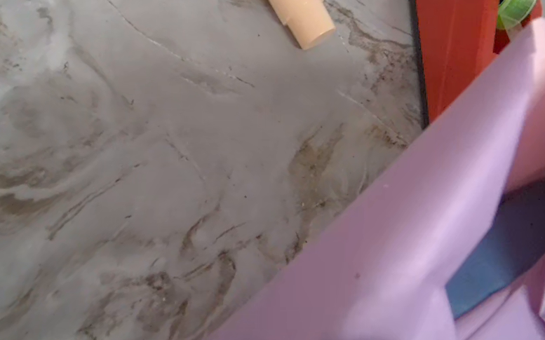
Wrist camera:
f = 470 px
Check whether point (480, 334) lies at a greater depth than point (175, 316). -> no
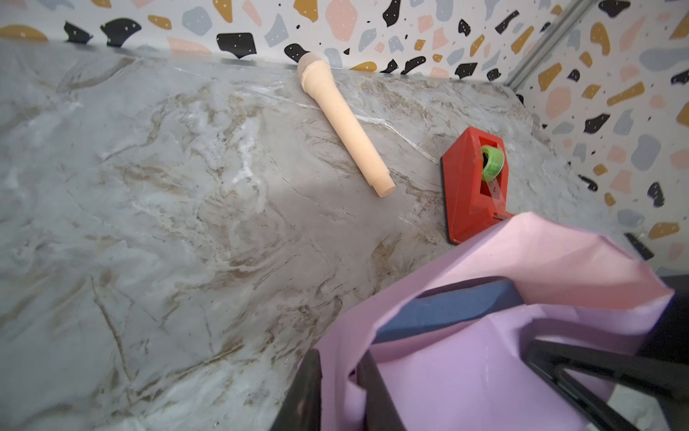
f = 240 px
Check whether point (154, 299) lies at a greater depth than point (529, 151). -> no
